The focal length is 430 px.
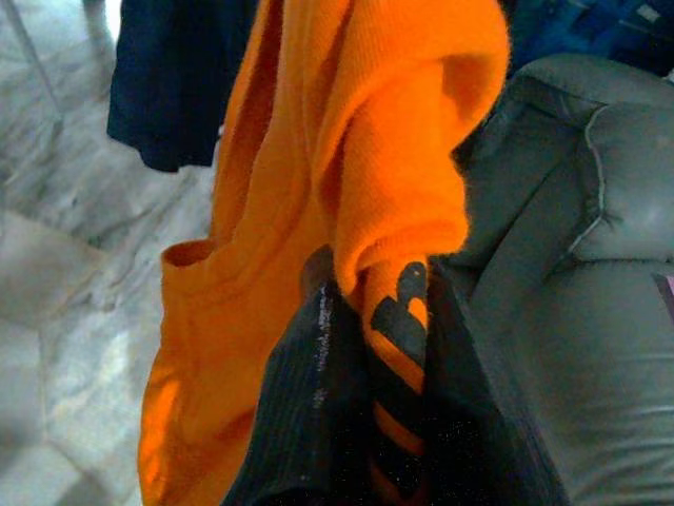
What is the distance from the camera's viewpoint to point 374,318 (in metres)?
0.063

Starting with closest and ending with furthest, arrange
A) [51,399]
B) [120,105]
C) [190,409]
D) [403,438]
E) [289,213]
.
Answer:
[403,438] → [289,213] → [190,409] → [120,105] → [51,399]

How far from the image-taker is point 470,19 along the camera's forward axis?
6.8 centimetres

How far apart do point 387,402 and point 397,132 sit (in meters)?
0.040

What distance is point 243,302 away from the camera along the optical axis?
0.130 m

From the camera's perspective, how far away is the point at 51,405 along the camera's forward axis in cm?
70.9

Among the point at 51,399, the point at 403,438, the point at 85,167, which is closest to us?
the point at 403,438

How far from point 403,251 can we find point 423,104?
23 mm

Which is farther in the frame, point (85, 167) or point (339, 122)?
point (85, 167)

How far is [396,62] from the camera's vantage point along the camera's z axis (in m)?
0.065

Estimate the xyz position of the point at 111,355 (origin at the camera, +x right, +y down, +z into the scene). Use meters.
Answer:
(-0.413, 0.201, 0.779)

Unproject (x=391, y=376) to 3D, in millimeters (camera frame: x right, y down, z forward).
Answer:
(8, 19, 61)

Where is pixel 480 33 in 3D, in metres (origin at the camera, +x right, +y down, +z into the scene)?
(0.024, -0.035, 0.069)

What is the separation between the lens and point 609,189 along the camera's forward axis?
0.598m

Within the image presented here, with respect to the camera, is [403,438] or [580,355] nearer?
[403,438]

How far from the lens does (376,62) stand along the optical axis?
0.064 meters

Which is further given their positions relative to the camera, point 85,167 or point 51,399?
point 85,167

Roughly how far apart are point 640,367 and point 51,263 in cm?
103.5

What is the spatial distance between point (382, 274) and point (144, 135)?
52.3cm

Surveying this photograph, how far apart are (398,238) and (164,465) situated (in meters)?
0.148

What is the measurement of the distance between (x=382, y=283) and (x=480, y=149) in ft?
3.072

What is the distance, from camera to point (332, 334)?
0.199ft

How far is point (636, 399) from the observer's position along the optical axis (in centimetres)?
53.7
